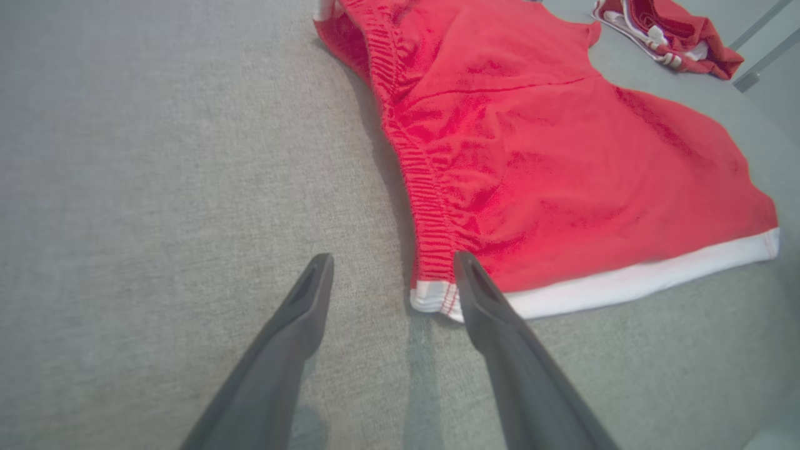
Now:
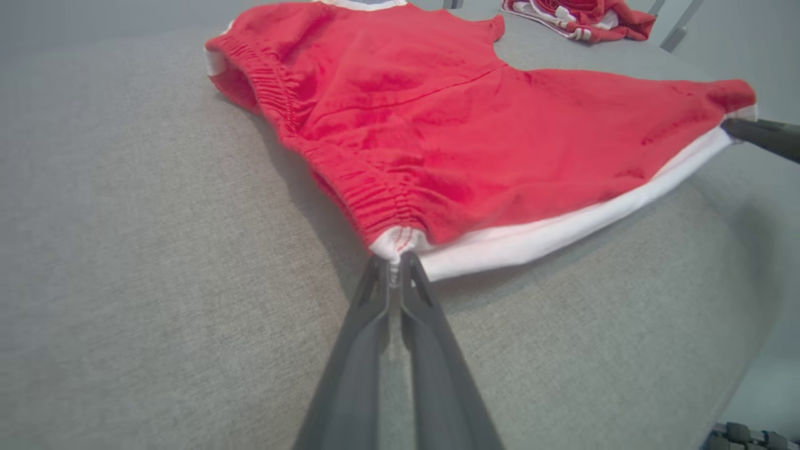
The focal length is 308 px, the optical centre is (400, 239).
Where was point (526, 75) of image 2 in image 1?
[618, 91]
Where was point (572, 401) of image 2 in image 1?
[616, 418]
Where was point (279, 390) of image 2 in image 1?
[358, 347]
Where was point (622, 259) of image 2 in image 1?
[682, 294]
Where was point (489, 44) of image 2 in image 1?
[583, 49]
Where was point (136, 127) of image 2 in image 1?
[237, 57]
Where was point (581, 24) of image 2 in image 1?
[672, 49]
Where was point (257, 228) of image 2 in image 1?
[351, 186]
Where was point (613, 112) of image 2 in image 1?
[698, 147]
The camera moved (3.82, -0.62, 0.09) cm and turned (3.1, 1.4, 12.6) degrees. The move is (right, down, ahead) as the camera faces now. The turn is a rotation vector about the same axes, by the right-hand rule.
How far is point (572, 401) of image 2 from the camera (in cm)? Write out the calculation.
In image 1: (616, 418)
Lens distortion: too large to triangulate
Estimated depth ≈ 14.2 cm
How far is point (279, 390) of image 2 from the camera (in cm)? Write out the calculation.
In image 1: (358, 347)
Lens distortion: small
Without the rotation = (358, 347) rotated by (-3.1, -1.4, -12.6) degrees = (376, 374)
Shift in x = 376 - 279 = 97 px
Pixels from centre = 376 - 400 = -24 px
Depth = (focal length · move right - pixels from centre · move ahead) / shift = (308 · 3.82 - (-24) · 0.09) / 97 = (1176.56 - (-2.16)) / 97 = 1178.72 / 97 = 12.2 cm
